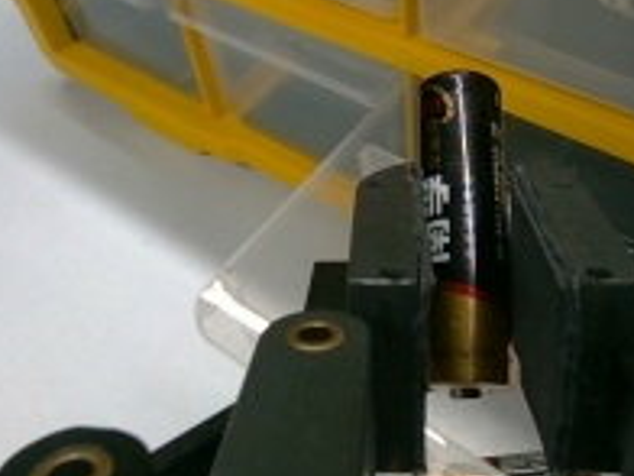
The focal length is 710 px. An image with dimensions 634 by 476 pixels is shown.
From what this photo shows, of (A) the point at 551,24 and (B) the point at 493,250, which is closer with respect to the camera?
(B) the point at 493,250

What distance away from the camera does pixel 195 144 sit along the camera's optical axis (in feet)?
1.22

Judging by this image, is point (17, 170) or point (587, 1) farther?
point (17, 170)

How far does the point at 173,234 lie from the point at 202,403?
0.298 ft

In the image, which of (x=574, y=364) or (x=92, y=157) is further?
(x=92, y=157)

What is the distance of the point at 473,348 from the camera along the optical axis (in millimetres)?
83

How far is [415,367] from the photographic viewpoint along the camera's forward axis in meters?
0.07

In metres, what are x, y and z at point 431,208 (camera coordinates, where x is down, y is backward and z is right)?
(-0.004, -0.089, 0.015)

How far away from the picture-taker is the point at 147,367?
30.4cm

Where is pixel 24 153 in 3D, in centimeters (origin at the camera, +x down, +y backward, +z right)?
(-4.6, -39.9, -15.7)

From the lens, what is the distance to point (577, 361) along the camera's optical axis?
0.07 metres

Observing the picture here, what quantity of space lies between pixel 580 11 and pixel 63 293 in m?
0.26

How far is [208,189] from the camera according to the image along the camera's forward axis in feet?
1.19

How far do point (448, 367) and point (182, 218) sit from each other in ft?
0.92

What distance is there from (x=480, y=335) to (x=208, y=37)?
0.26m

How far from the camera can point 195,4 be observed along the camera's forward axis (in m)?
0.29

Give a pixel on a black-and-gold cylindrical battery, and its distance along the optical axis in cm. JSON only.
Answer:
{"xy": [464, 221], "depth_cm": 8.6}

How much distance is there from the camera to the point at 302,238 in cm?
21.5
